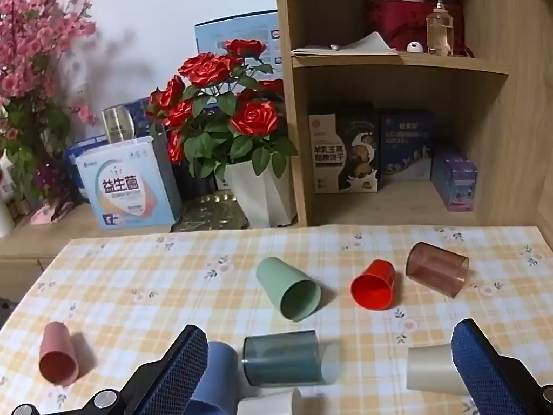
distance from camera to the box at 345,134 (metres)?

Estimated at 0.818 metres.

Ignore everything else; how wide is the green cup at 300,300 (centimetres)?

I'd estimate 6.4 centimetres.

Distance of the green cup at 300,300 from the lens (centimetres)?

Close to 53.0 centimetres.

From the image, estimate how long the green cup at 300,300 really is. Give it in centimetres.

Probably 11.8 centimetres.

